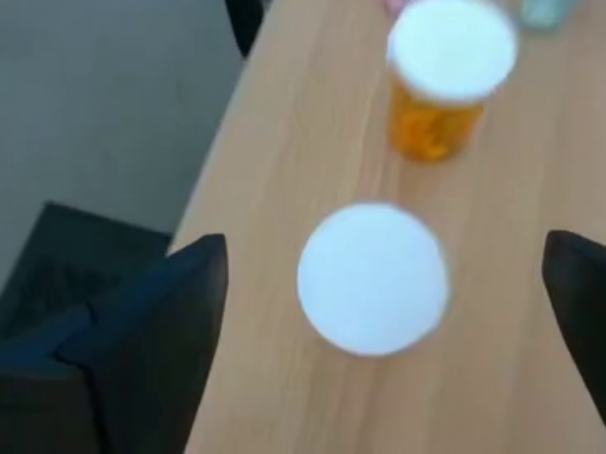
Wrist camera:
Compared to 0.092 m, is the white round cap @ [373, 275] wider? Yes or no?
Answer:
No
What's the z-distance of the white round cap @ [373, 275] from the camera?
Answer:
Approximately 0.155 m
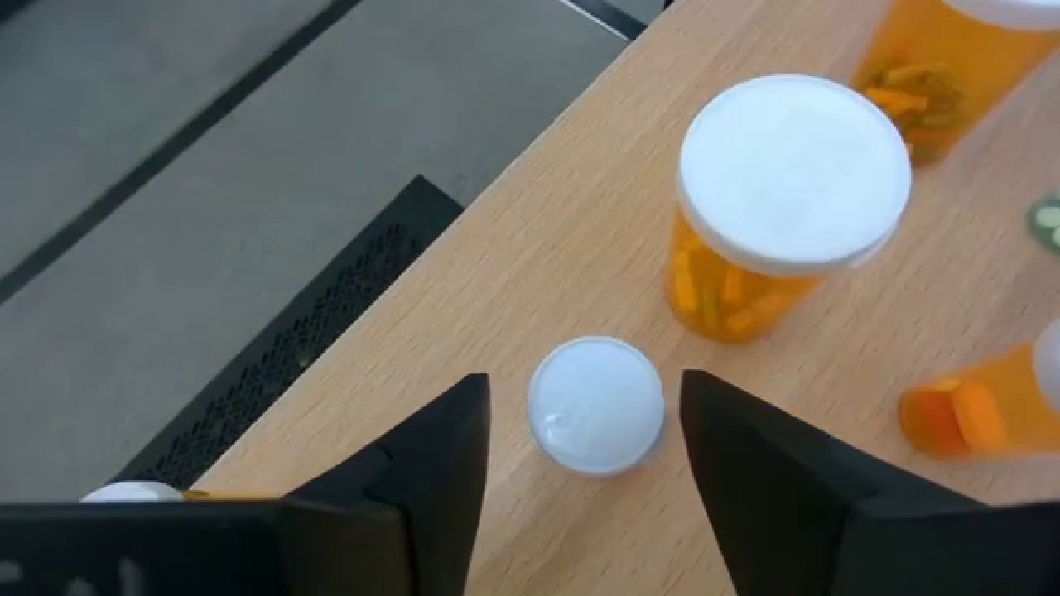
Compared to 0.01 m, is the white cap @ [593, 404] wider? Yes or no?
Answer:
Yes
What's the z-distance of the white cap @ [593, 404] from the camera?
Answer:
Approximately 0.099 m
